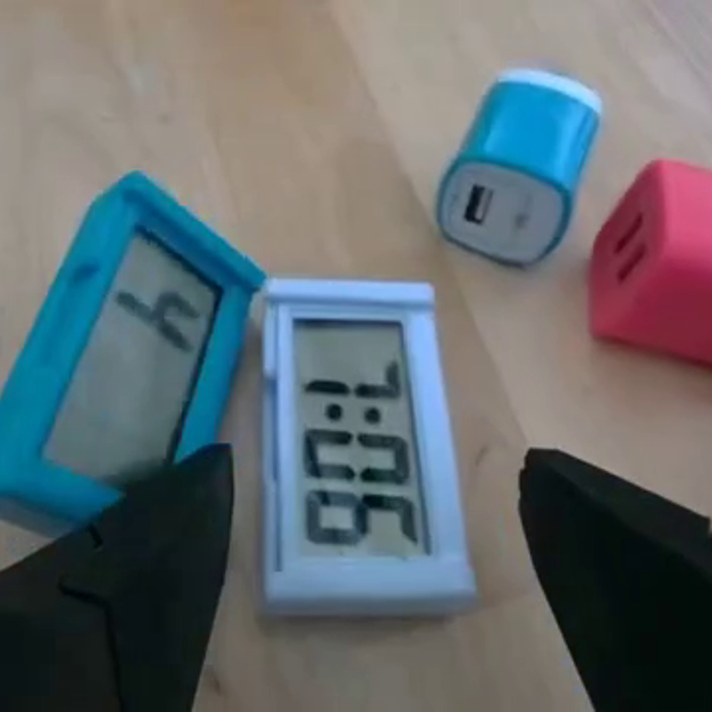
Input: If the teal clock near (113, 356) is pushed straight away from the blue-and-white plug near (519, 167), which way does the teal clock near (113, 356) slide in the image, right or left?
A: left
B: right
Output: A
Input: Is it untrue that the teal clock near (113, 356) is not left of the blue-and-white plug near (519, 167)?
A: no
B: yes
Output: B
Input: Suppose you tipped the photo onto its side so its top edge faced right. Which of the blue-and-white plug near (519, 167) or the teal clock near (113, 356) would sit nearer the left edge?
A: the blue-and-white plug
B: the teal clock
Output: B
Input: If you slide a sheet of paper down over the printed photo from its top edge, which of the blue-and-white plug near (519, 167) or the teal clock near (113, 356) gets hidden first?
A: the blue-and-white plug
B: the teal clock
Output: A
